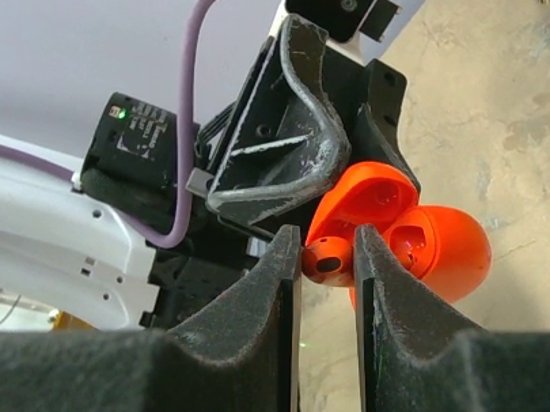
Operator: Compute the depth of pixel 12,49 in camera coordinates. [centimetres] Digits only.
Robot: 67.4
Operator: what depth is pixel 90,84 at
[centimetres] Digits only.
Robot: 70.5
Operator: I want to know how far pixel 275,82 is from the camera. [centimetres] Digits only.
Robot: 24.0
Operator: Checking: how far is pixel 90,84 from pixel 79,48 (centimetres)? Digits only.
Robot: 5.0
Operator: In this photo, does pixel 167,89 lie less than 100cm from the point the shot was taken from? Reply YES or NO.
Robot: YES.
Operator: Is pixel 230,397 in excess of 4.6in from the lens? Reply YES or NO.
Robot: NO.
